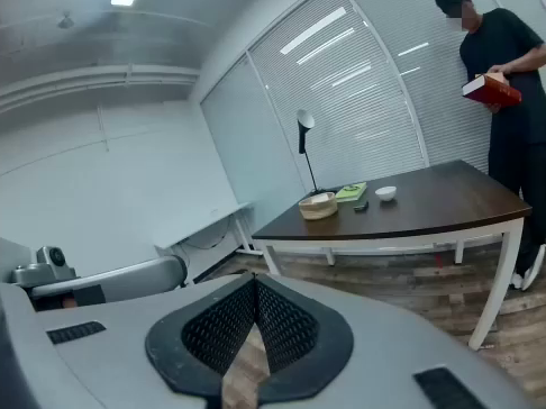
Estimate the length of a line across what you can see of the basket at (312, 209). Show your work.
Physical size ≈ 18.8 cm
Edges: (300, 211), (336, 202)
Size in the image = √((336 − 300)² + (211 − 202)²) = 37 px
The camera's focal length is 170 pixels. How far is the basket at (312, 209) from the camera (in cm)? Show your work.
Depth = focal length × physical size / size in the image = 170 × 18.8 / 37 = 86.4 cm
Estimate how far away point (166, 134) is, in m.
2.060
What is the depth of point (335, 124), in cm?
124.7
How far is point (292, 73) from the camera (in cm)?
132.8
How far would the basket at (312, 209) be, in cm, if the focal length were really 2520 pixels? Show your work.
Depth = focal length × physical size / size in the image = 2520 × 18.8 / 37 = 1280.4 cm
